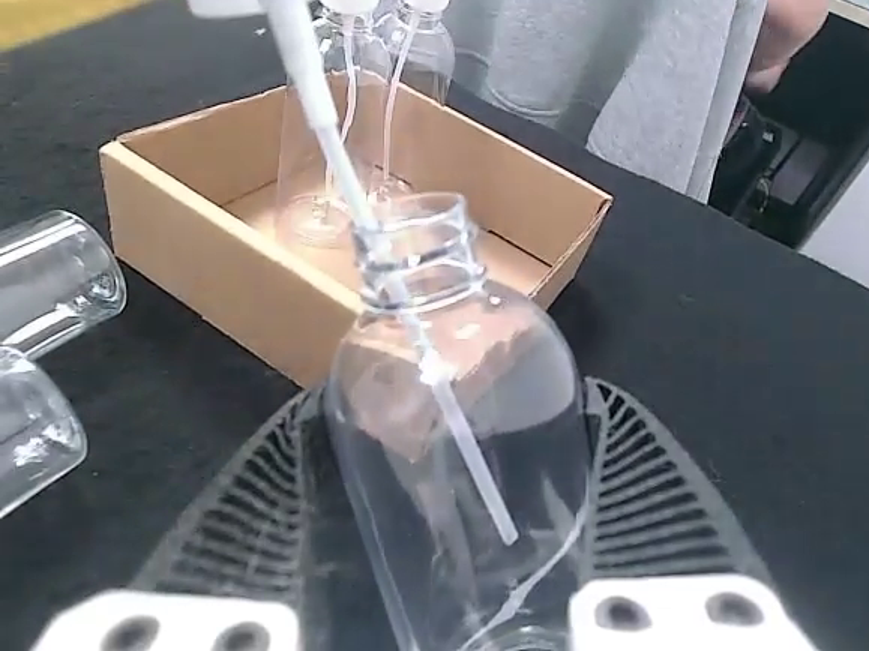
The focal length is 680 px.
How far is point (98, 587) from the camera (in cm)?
18.2
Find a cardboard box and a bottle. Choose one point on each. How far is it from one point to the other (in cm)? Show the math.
Cardboard box: pixel (215, 249), depth ≈ 23.8 cm
Bottle: pixel (452, 365), depth ≈ 11.4 cm
Offset in the image plane ≈ 9.0 cm
Depth offset = 23.8 − 11.4 = 12.4 cm
Straight-line distance = √(offset in the image plane² + depth offset²) = √(9.0² + 12.4²) = 15.3 cm
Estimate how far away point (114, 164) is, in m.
0.243
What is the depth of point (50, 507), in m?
0.195
